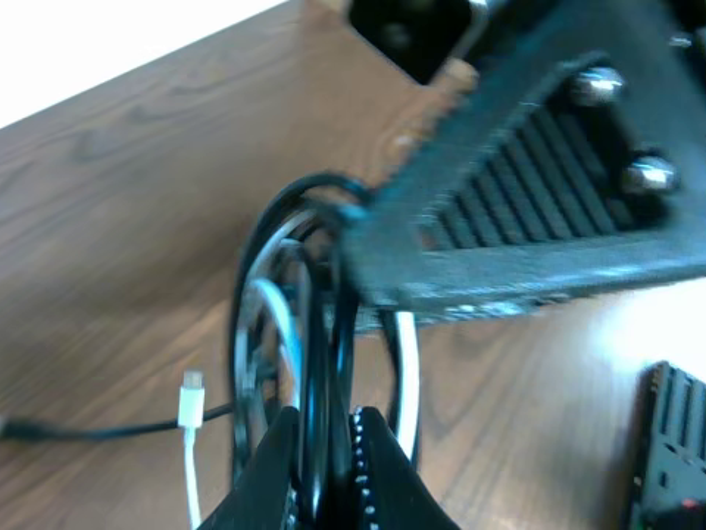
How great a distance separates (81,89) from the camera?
57.6 centimetres

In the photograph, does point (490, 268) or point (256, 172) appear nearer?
point (490, 268)

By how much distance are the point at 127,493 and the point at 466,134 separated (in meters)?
0.364

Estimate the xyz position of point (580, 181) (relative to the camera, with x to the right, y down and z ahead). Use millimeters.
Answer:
(46, -17, 99)

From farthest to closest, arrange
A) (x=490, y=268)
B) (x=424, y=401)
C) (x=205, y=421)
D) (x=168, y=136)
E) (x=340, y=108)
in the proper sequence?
(x=340, y=108) > (x=168, y=136) > (x=424, y=401) > (x=205, y=421) > (x=490, y=268)

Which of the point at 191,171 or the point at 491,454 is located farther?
the point at 191,171

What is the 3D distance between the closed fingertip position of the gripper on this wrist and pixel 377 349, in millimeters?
378

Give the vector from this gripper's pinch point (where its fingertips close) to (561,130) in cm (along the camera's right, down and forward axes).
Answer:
(4.8, -6.2, 0.5)

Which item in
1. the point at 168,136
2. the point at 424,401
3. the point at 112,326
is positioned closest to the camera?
the point at 112,326

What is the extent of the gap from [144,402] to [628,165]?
386 mm

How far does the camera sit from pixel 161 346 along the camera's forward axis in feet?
1.354

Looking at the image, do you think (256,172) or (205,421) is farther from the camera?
(256,172)

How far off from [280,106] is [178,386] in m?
0.417

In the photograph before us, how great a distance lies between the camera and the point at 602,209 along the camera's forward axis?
0.325 ft

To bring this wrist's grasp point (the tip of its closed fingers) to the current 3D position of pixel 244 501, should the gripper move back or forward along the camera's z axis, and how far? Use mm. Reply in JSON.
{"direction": "back", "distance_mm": 35}

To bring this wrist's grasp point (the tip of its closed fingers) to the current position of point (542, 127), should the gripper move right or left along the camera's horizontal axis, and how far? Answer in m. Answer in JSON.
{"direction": "right", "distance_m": 0.044}

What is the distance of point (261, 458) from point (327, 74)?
0.741 meters

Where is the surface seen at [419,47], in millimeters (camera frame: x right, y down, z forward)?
(22, -71, 157)

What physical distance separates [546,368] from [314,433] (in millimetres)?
486

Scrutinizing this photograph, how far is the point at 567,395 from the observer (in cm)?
49.6

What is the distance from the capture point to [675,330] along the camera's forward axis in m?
0.596

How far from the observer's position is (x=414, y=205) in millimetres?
94

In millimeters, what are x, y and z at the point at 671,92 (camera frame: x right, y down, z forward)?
(64, -35, 99)

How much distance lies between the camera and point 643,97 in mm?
98

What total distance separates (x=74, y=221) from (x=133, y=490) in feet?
0.883

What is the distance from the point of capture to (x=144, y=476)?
1.149 ft

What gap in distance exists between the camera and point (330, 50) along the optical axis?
2.562 feet
